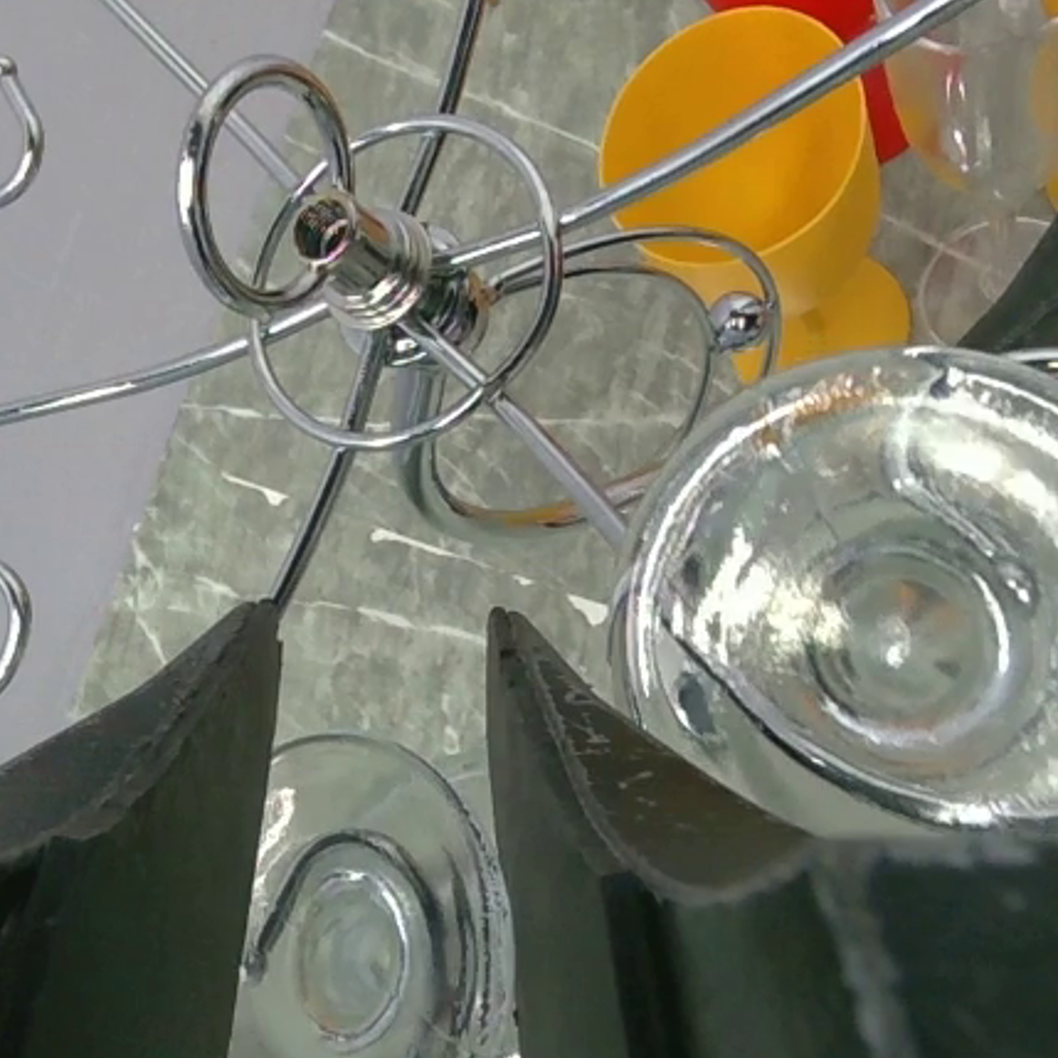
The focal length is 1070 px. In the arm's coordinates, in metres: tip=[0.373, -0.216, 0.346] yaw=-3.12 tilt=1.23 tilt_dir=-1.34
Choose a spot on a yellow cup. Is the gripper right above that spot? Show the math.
Yellow cup: at (785, 196)
Spot straight below the gripper: (816, 756)
Gap right in the image: about 0.022 m (as if seen from straight overhead; perspective puts the point's pixel left of the landing spot)
Gap up in the image: about 0.196 m
Image right, in the arm's axes = (cos(yaw), sin(yaw)) = (cos(-3.12), sin(-3.12)) = (-1.000, -0.022)
Image up, in the arm's axes = (-sin(yaw), cos(yaw)) = (0.022, -1.000)
Move = gap right * image right + gap up * image up = 0.022 * (-1.000, -0.022) + 0.196 * (0.022, -1.000) = (-0.018, -0.196) m
Goal = tip + move = (0.373, -0.216) + (-0.018, -0.196) = (0.355, -0.412) m
Length of the move = sqrt((-0.018)^2 + (-0.196)^2) = 0.197 m
Lined up (within 0.02 m)? 0.197 >= 0.02, so no
